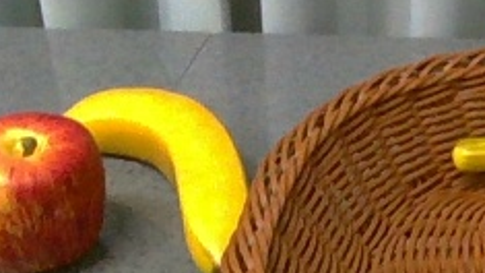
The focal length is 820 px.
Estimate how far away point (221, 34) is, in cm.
63.0
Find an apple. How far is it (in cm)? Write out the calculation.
Pixel: (23, 185)
Edges: (5, 117), (44, 271)
Apparent span = √((44 − 5)² + (271 − 117)²) = 159 px
Actual span ≈ 7.0 cm
Depth = focal length × actual span ÷ apparent span = 820 × 7.0 ÷ 159 = 36.1 cm
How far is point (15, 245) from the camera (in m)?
0.348
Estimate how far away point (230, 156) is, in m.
0.394
